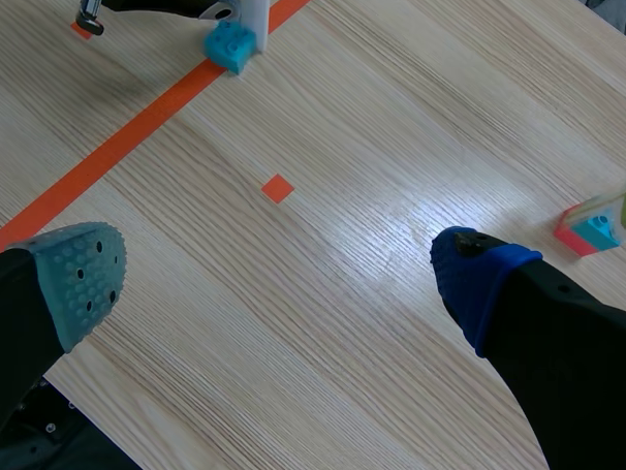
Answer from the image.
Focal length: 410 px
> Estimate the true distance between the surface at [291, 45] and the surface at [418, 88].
distance from the surface at [291, 45] to the surface at [418, 88] is roughly 12.5 cm
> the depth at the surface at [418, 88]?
The surface at [418, 88] lies at roughly 37.9 cm from the camera.
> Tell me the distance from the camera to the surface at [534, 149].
The distance between the lens and the surface at [534, 149] is 38.2 cm.
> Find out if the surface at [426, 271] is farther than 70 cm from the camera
no
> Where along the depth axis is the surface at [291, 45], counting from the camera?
From the lens, the surface at [291, 45] is about 36.9 cm away.
